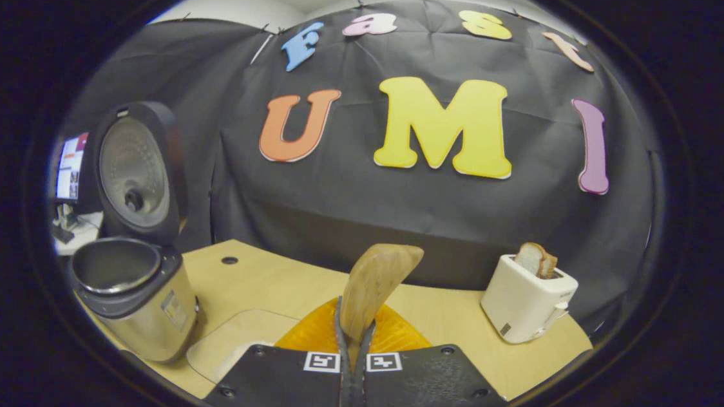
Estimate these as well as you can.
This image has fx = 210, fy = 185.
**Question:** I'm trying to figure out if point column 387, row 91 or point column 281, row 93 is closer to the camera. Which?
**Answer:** point column 387, row 91

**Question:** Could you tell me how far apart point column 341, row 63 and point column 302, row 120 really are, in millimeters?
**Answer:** 302

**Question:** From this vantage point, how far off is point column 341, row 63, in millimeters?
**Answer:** 625

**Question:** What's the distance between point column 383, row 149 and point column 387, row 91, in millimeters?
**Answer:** 215

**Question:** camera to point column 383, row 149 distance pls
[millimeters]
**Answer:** 545

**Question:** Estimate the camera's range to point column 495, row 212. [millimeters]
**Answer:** 435

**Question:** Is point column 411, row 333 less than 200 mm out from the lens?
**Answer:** Yes

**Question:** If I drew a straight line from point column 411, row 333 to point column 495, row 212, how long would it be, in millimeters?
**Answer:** 458

